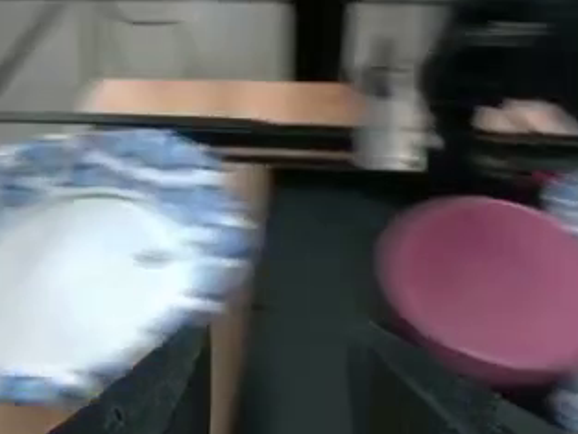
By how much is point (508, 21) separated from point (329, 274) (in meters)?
0.279

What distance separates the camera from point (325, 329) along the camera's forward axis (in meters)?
0.476

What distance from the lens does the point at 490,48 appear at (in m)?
0.295

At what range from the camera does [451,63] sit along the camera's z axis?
12.28 inches

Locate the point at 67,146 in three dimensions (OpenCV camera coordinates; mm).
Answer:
(-120, -38, 315)

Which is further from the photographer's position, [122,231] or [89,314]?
[122,231]

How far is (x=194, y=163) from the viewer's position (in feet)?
1.079

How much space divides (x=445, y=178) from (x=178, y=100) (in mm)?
315

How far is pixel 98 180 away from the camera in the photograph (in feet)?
1.061

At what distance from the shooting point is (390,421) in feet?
0.279

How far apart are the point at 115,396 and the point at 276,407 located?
37.5 centimetres

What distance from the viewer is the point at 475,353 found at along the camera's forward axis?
1.264 ft

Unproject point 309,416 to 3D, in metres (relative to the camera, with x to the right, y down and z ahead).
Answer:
(0.013, 0.142, 0.424)

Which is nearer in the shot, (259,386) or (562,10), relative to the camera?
(562,10)

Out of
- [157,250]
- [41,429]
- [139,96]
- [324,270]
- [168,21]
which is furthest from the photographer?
[168,21]

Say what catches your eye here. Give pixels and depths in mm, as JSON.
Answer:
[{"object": "pink bowl", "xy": [499, 290], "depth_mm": 444}]

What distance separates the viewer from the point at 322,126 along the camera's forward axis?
64.1 cm

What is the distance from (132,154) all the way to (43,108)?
201.9cm
